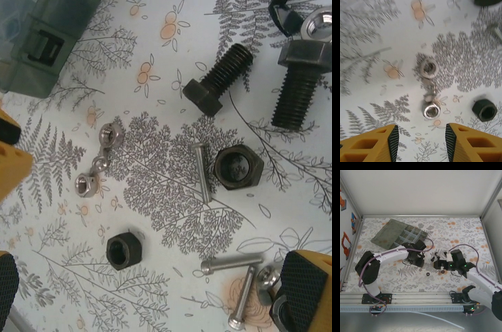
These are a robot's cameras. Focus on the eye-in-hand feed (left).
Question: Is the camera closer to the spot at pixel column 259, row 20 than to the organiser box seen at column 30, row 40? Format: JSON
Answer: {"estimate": true}

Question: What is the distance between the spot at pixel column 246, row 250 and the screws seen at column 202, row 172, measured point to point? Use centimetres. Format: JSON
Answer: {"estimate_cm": 5.1}

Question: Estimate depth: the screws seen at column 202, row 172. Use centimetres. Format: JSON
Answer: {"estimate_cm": 16.7}

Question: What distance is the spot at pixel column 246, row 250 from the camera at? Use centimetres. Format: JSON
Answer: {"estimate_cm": 15.7}

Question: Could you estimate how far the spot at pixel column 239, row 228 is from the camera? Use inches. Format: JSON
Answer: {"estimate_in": 6.3}

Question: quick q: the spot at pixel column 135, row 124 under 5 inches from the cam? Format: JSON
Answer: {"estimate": false}

